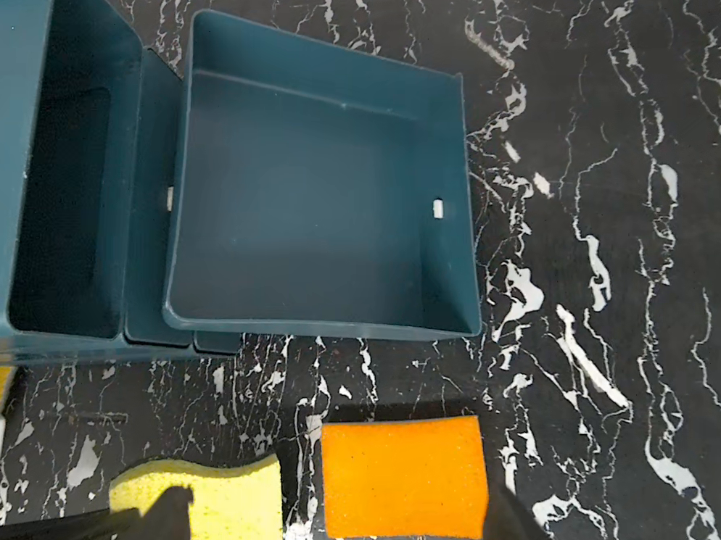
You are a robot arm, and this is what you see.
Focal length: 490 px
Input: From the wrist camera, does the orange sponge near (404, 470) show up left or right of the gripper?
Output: I'm going with right.
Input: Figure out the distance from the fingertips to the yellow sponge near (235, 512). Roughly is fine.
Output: Distance is 28 centimeters.
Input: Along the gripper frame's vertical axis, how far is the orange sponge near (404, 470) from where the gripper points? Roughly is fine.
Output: You'd move 20 centimeters down.
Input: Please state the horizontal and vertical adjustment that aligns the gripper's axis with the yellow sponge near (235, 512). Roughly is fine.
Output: You'd move 7 centimeters left and 22 centimeters down.
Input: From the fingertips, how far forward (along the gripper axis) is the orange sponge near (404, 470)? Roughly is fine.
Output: Around 17 centimeters forward.
